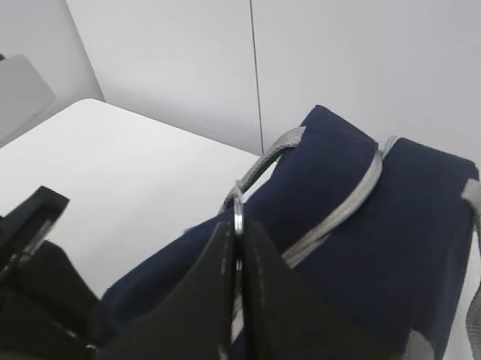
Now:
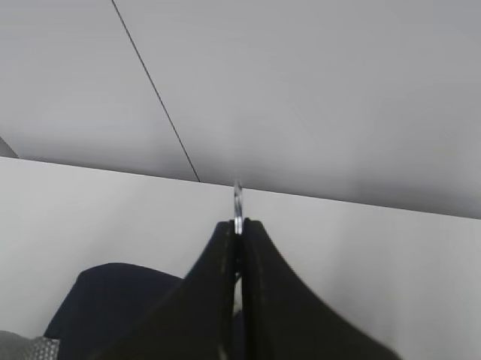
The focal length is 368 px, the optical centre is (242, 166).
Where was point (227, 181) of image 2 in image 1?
hidden
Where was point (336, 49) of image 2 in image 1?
[434, 67]
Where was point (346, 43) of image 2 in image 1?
[445, 64]
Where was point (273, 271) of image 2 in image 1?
on the gripper
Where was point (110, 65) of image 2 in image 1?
[224, 44]
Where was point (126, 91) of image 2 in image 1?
[229, 70]
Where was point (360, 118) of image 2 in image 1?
[438, 134]
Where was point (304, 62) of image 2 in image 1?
[400, 74]
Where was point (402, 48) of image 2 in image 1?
out of view
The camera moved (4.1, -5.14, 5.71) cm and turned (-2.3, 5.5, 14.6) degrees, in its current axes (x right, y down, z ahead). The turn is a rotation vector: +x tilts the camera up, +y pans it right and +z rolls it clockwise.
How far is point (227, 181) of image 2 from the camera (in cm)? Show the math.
Same point in image 1: hidden, so can't triangulate
Depth by eye ~ 54.3 cm
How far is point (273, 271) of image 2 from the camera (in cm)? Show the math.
Same point in image 1: it moves with the camera, so can't triangulate
Depth by eye ~ 8.6 cm
